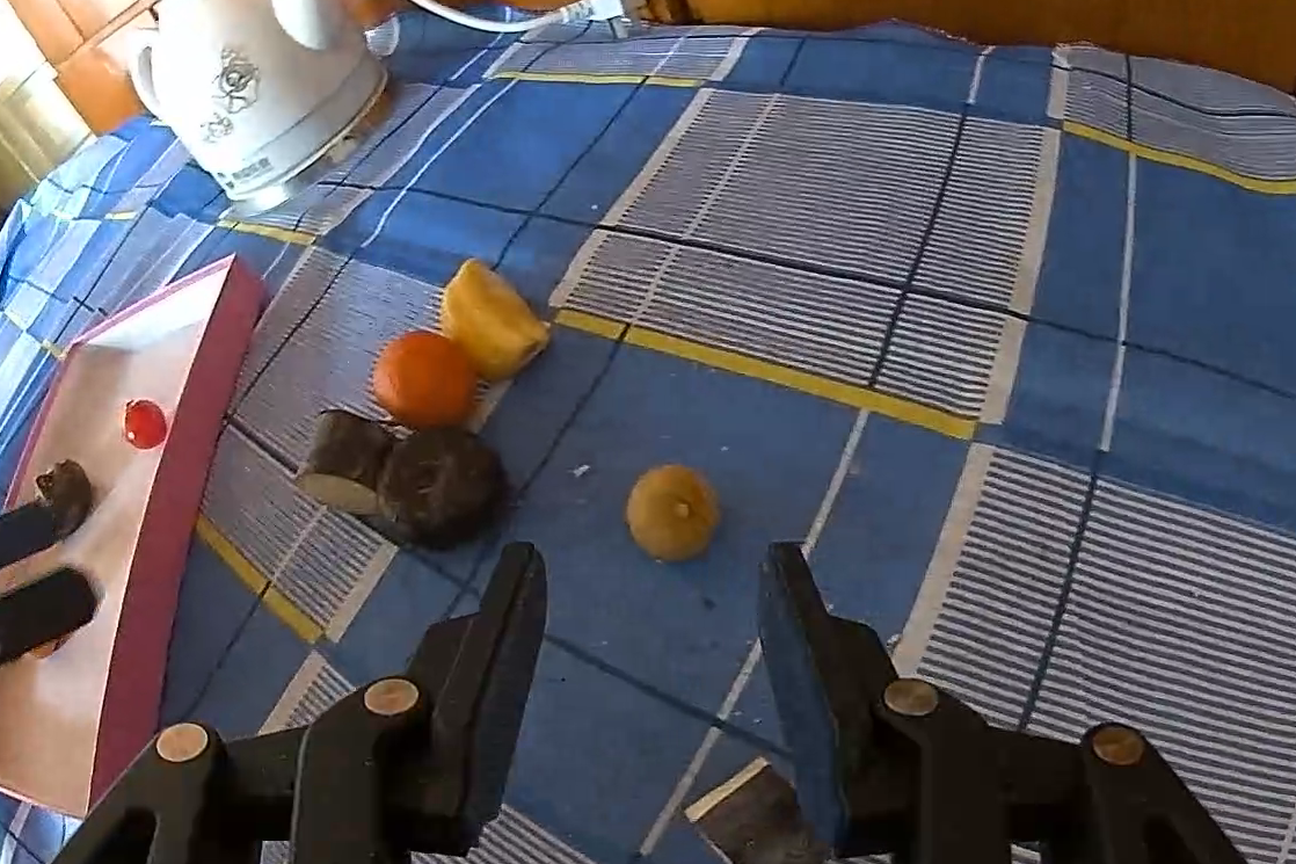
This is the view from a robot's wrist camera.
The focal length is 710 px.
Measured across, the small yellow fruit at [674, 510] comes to 2.6 cm.
